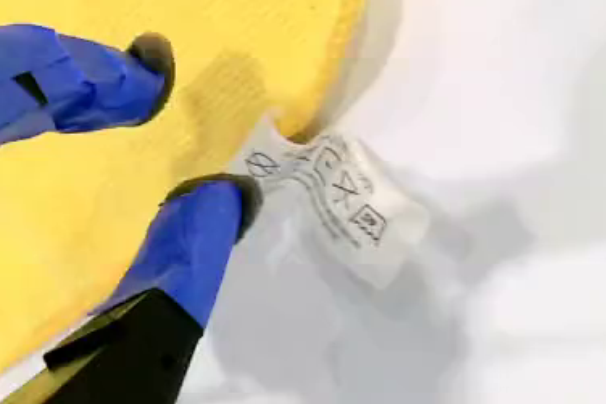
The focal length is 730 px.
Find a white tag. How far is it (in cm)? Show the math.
Position in the image: (368, 222)
Edges: (258, 125), (408, 250)
Size in the image = √((408 − 258)² + (250 − 125)²) = 195 px
Real size ≈ 4.4 cm
Distance = focal length × real size ÷ size in the image = 730 × 4.4 ÷ 195 = 16.5 cm
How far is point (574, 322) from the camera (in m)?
0.155
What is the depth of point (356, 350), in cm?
17.7
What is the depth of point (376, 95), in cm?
16.6
